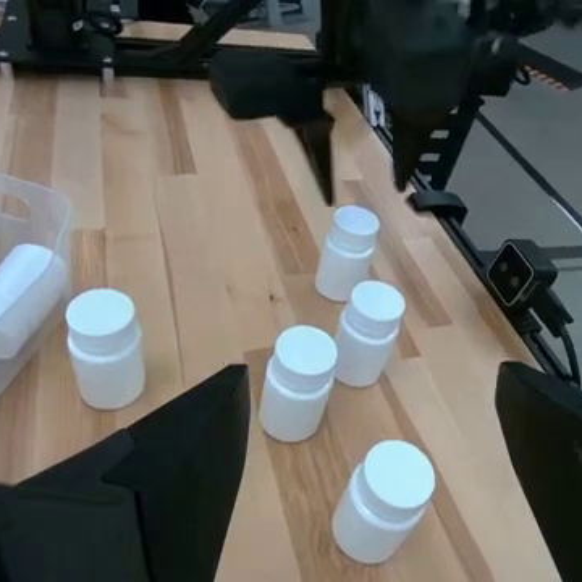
Is the bottle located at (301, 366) sitting left or right of the cap located at (398, 476) in the photo?
left

Compared to the cap located at (398, 476), which way vertically is the bottle in the image, down or up?
up

gripper goes 20 centimetres forward, fingertips past the cap located at (398, 476)? Yes or no?
yes

